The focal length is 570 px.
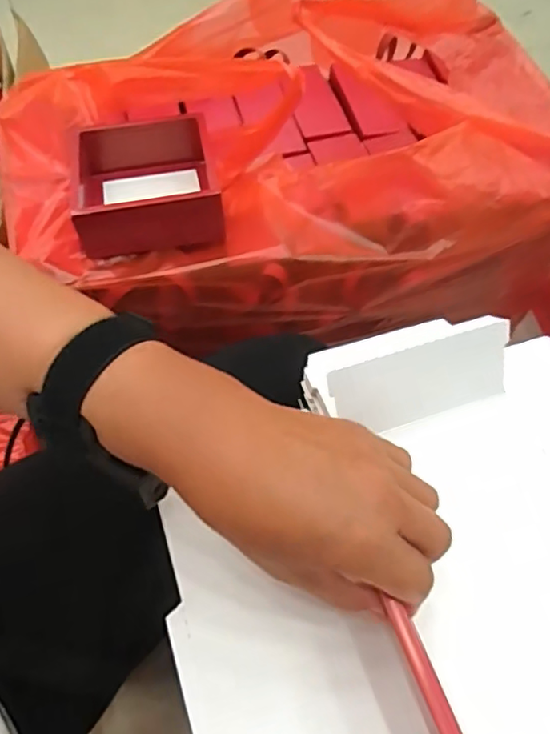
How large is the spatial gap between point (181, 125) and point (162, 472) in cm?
44.2

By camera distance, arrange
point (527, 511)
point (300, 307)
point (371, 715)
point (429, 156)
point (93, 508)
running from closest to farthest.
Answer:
1. point (371, 715)
2. point (527, 511)
3. point (93, 508)
4. point (429, 156)
5. point (300, 307)

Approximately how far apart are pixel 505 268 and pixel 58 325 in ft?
1.701

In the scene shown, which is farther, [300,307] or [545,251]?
[545,251]

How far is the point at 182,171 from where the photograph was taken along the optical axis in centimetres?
61.0

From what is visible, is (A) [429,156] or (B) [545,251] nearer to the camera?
(A) [429,156]

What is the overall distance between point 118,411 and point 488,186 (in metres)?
0.425

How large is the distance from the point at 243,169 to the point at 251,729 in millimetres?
507

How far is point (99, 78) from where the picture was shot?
57.0 centimetres

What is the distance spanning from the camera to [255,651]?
0.299 meters

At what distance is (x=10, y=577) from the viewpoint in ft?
1.198

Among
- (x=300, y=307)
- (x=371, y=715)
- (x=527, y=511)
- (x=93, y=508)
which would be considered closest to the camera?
(x=371, y=715)

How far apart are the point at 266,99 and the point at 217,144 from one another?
71 millimetres

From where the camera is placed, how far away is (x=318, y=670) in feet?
0.964

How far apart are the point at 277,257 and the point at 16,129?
0.346 metres

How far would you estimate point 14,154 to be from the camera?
2.017 feet

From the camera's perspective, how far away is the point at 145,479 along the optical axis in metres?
0.299

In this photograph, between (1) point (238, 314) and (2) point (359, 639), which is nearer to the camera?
(2) point (359, 639)

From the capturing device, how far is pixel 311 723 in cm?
28.2

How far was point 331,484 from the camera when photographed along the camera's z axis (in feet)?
0.799

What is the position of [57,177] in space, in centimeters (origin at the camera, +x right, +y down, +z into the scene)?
(-22.7, -19.8, 60.9)

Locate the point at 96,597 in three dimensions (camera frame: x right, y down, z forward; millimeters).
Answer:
(-118, 153, 380)

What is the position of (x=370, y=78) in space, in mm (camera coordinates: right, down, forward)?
(95, -286, 576)
